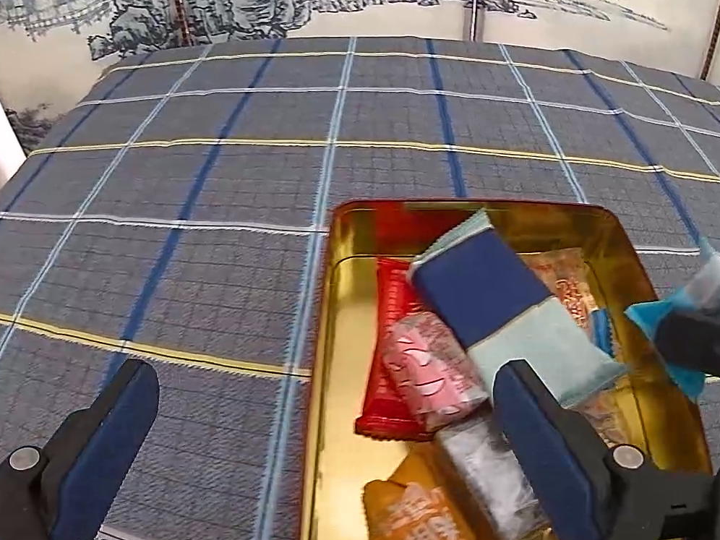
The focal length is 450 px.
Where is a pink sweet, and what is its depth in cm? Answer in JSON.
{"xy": [428, 372], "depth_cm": 17.9}
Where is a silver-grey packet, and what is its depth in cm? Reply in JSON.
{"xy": [489, 473], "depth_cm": 15.6}
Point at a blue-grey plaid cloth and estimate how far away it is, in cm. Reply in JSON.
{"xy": [157, 271], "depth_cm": 28.9}
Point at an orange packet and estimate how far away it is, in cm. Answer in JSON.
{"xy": [417, 538], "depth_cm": 13.4}
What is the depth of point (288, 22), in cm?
68.0
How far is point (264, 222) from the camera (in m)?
0.32
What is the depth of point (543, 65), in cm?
50.4
